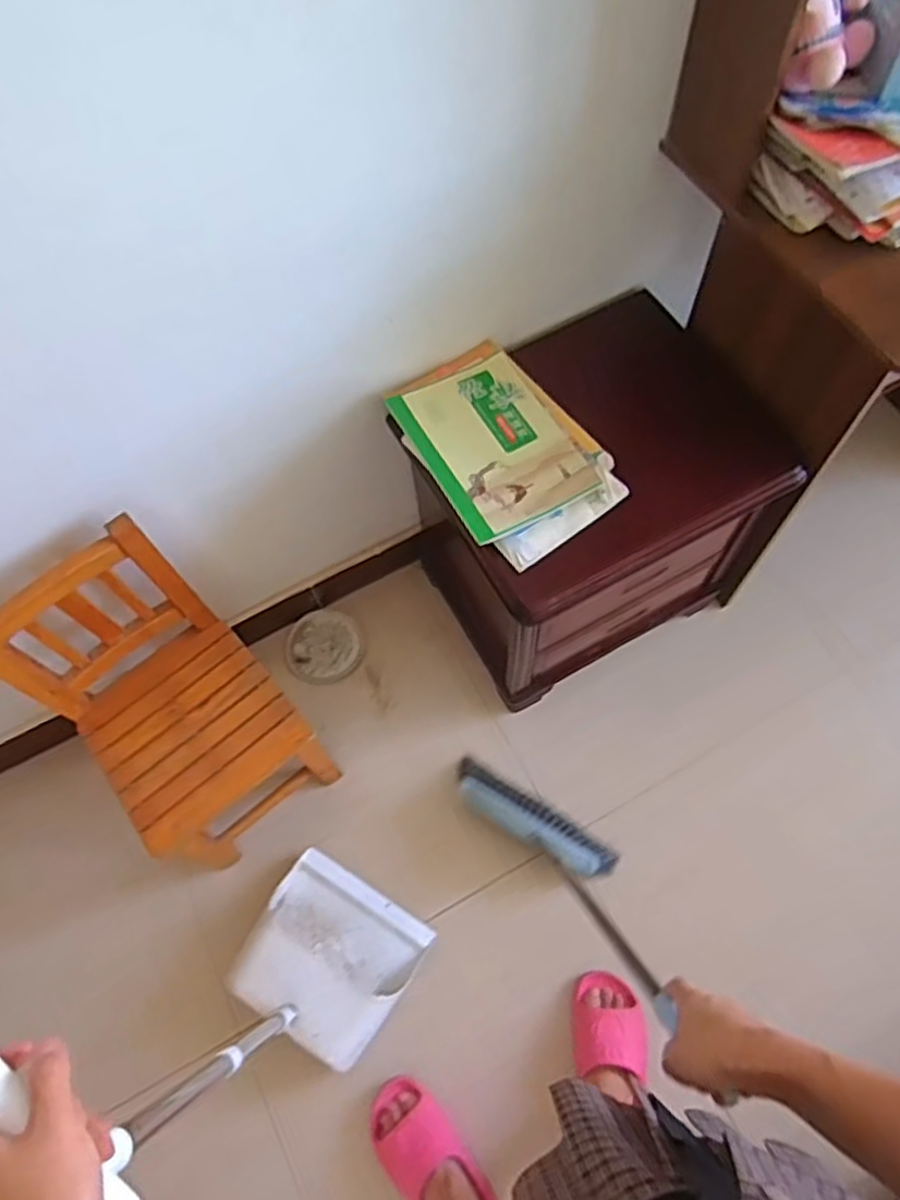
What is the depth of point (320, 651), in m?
1.425
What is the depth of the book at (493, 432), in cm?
101.6
